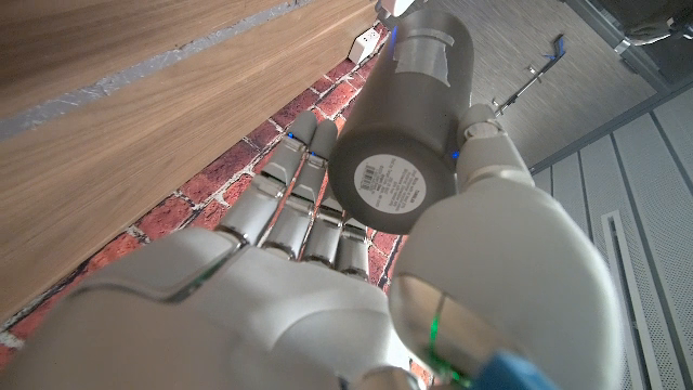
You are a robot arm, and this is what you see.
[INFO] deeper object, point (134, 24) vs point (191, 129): point (191, 129)
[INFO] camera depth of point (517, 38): 163.7 cm
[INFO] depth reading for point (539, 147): 198.1 cm
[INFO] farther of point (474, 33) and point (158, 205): point (474, 33)
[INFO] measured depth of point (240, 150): 59.0 cm
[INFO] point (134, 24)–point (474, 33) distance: 210.9 cm
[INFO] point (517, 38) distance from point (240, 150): 197.5 cm
